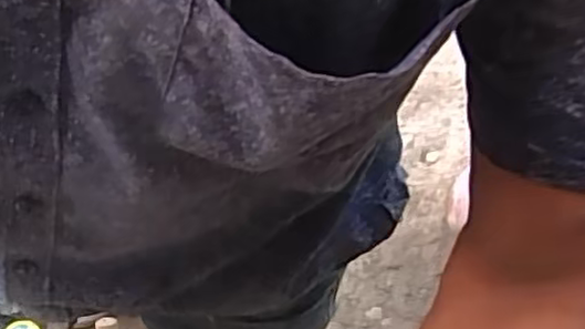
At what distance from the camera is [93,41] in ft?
0.766

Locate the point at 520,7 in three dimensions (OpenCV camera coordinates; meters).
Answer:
(0.070, -0.049, 0.250)

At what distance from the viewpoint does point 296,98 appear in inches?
8.70

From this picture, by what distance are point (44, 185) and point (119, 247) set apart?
6.3 cm

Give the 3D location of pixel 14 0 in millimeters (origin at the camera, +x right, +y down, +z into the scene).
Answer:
(-90, -53, 227)

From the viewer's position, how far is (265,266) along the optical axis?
0.444 meters

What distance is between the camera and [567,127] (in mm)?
262

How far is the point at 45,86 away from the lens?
0.263 metres

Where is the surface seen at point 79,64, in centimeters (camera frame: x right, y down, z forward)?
(-7.4, -3.4, 24.4)

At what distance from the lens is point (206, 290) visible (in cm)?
44.9

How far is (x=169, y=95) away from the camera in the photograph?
0.250 m

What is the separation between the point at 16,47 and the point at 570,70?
183 millimetres

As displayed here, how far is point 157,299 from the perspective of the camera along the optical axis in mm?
419

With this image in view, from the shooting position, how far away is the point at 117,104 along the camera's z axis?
257mm

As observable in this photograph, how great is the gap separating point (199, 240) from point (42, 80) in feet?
0.542
